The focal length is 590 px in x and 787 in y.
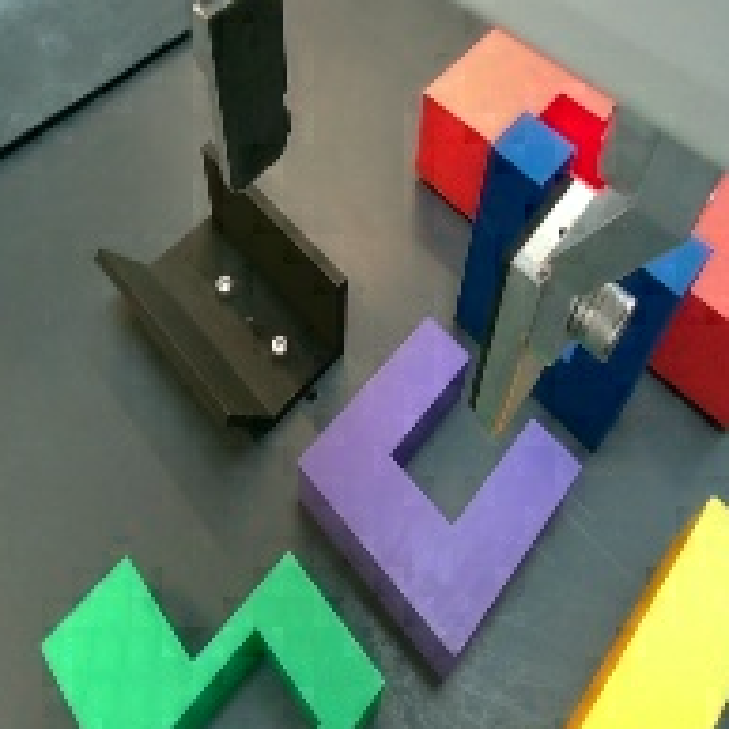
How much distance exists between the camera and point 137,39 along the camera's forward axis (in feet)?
1.522

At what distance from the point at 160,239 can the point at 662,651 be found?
333mm

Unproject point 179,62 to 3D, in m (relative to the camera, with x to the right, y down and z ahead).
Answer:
(-0.151, -0.185, 0.476)

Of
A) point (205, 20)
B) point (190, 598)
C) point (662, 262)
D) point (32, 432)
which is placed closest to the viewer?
point (205, 20)

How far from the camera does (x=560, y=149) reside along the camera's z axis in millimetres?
288

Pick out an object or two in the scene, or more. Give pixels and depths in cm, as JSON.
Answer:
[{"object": "fixture", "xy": [232, 304], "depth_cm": 35.7}]

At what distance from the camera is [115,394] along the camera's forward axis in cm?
33.3

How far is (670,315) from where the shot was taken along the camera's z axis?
0.261 meters

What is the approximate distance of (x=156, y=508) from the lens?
30.3 cm

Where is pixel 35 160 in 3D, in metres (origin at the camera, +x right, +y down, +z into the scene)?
(-0.240, -0.112, 0.418)

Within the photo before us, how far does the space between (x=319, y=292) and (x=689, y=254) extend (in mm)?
179

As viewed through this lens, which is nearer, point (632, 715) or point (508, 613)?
point (632, 715)

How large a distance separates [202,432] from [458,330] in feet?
0.526

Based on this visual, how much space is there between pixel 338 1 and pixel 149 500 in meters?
0.378

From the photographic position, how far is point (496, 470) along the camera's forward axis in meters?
0.290

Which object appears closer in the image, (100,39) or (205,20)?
(205,20)

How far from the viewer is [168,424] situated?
326 mm

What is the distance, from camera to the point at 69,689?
234 millimetres
